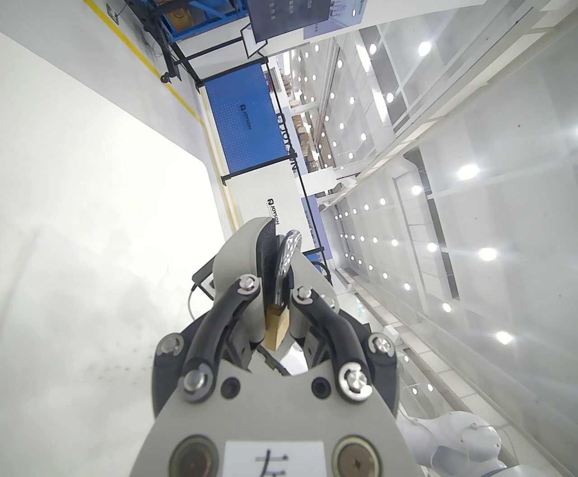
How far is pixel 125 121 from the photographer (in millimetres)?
368

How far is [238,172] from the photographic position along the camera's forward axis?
3359 mm

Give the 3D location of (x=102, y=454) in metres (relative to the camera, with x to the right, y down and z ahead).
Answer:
(-0.187, 0.225, 0.198)

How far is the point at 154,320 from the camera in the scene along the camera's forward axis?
12.97 inches

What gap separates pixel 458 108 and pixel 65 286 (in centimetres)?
675.0

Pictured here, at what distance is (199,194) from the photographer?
24.31 inches

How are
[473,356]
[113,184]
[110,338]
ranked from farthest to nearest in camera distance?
1. [473,356]
2. [113,184]
3. [110,338]

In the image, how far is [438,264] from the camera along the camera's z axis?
5712mm

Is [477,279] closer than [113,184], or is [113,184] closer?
[113,184]

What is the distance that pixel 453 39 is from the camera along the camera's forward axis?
12.576 feet

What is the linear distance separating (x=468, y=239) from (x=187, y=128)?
6.183 m

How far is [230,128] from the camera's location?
131.05 inches

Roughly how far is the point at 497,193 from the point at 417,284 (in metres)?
3.360

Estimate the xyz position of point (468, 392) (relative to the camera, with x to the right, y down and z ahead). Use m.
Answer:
(4.835, 3.936, 5.090)

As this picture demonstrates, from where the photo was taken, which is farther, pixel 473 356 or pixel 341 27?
pixel 473 356

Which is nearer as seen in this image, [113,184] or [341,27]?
[113,184]

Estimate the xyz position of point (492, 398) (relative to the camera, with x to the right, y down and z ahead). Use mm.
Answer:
(5301, 3987, 4805)

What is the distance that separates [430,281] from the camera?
6078 millimetres

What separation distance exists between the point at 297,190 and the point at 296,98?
17.150 feet

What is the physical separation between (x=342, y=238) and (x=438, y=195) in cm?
328.0

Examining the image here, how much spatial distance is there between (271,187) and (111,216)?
3.168 m

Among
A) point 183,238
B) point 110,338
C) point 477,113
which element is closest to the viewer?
point 110,338

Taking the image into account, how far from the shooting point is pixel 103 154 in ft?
0.993
